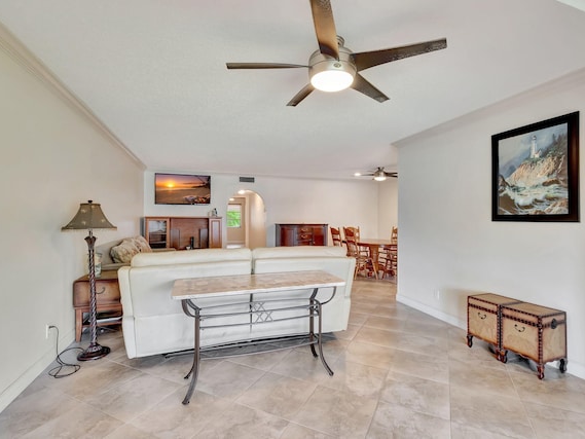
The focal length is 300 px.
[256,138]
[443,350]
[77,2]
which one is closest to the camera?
[77,2]

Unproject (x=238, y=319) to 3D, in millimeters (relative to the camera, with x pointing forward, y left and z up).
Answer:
(2780, 502, -929)

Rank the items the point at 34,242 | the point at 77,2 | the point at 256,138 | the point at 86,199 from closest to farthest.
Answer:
1. the point at 77,2
2. the point at 34,242
3. the point at 86,199
4. the point at 256,138

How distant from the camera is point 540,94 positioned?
2539 millimetres

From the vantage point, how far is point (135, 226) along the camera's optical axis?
20.6 ft

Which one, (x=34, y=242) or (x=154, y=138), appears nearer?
(x=34, y=242)

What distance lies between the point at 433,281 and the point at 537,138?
2.02m

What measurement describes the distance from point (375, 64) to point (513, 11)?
0.78 metres

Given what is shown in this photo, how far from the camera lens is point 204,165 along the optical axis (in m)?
6.53

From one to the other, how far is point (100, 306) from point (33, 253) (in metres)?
0.99

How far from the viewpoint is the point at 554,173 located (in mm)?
2439

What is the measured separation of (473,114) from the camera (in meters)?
3.13

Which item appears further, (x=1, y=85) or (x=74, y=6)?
(x=1, y=85)

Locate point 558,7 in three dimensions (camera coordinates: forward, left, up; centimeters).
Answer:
(154, -145, 115)

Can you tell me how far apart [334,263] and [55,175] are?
2.65 meters

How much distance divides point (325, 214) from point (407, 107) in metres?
5.63

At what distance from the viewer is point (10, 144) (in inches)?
83.0

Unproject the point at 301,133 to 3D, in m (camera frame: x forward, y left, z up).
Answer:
(4.03, -0.13, 1.18)

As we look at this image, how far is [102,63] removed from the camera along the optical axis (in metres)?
2.26

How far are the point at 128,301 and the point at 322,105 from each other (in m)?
2.55

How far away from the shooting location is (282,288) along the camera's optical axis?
7.20 feet

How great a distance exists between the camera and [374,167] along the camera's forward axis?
254 inches

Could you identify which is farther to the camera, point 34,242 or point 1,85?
point 34,242
